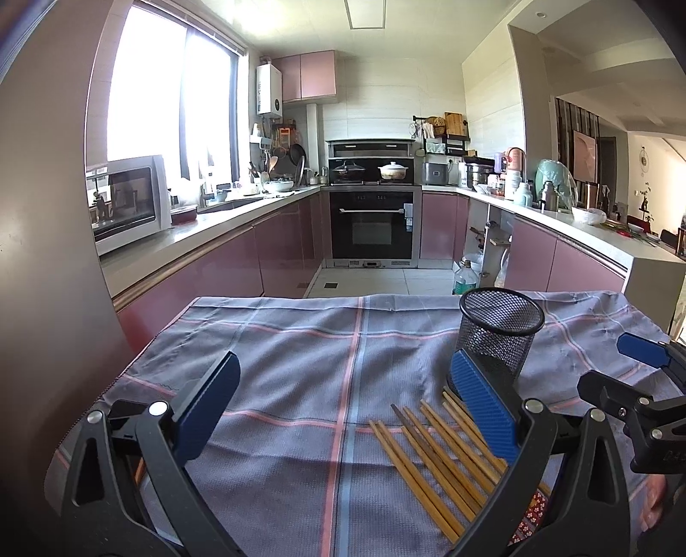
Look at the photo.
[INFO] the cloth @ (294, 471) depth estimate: 167 millimetres
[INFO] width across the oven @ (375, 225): 898 millimetres
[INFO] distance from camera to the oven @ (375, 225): 2429 millimetres
